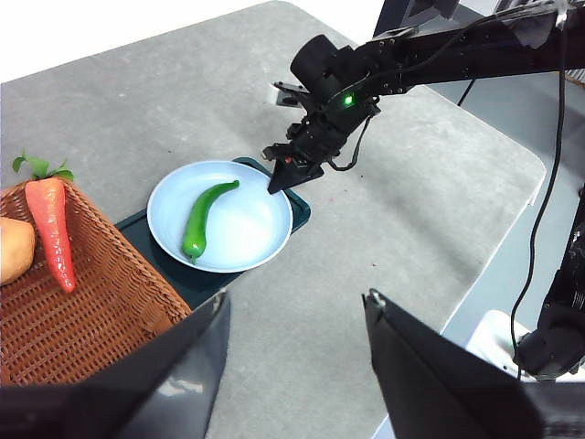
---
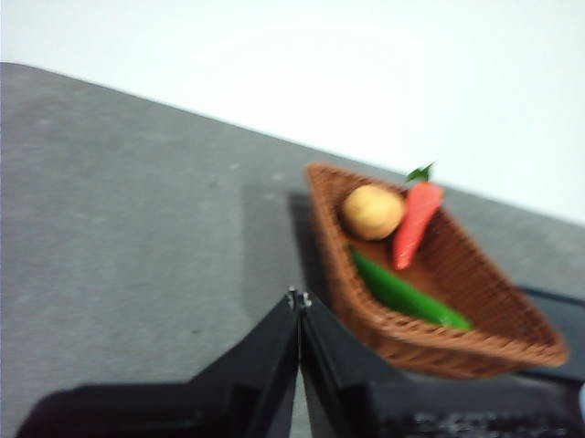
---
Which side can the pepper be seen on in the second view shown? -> right
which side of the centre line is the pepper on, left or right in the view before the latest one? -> left
